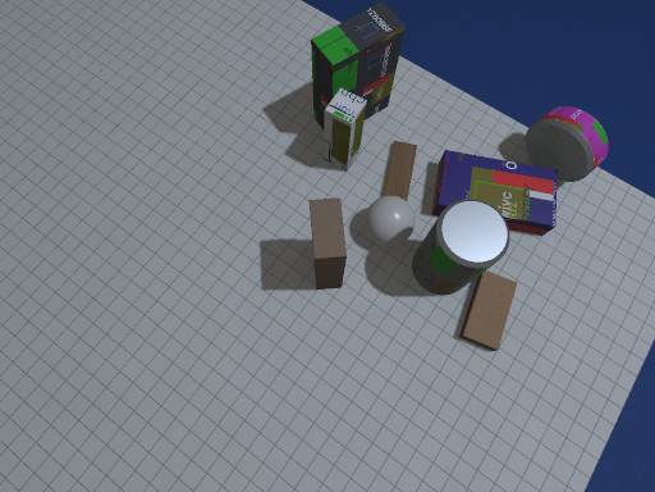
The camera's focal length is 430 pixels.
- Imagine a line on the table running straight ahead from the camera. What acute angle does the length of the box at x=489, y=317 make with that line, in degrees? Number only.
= 22
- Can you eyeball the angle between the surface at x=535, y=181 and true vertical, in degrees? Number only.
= 90
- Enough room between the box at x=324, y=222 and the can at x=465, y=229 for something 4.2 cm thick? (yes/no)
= yes
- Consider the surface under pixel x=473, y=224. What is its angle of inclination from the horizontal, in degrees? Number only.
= 0
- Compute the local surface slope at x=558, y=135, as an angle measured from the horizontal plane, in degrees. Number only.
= 89
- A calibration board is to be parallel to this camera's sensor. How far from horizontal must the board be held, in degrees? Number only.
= 19
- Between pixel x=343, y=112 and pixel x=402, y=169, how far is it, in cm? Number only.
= 12.4
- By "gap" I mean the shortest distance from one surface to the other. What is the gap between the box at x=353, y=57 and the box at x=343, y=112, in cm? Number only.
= 0.5
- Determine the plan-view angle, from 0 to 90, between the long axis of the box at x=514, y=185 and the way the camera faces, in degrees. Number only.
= 79
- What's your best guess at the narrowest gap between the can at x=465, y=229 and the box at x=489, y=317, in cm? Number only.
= 1.1
